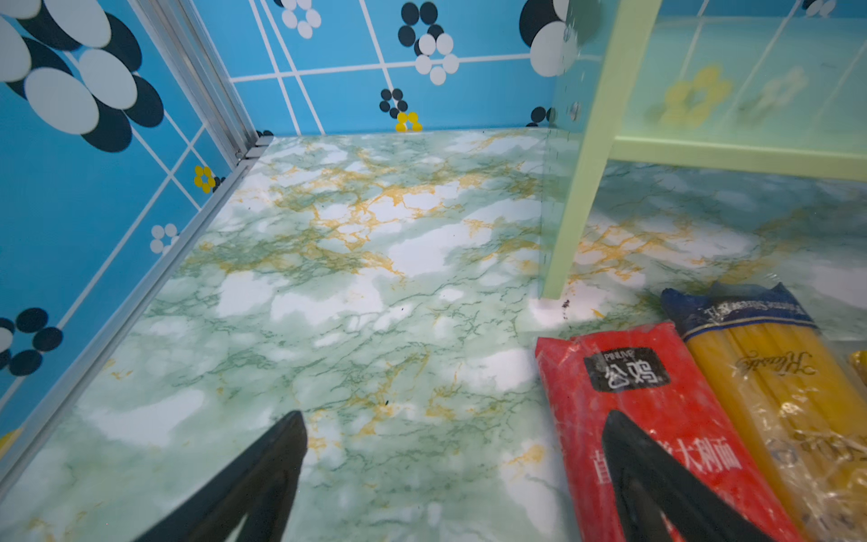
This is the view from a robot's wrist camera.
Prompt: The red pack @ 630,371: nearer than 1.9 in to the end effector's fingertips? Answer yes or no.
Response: No

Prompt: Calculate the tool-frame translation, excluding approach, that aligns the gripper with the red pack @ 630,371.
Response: Right: 3.8 in, down: 1.4 in

